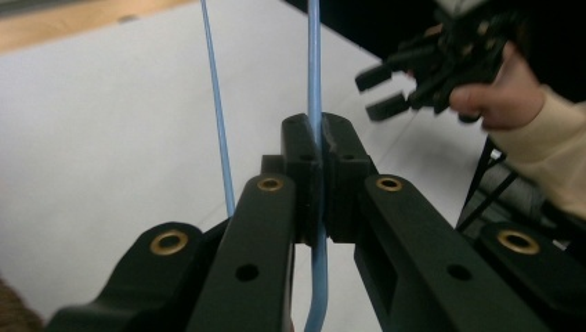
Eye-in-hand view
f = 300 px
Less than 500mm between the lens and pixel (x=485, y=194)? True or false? false
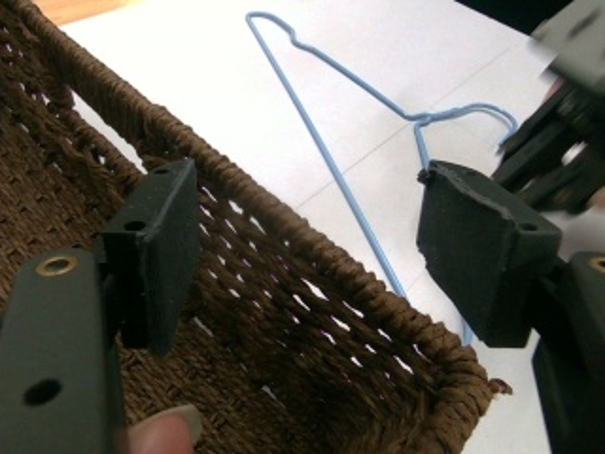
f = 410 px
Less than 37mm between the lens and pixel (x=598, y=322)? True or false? false
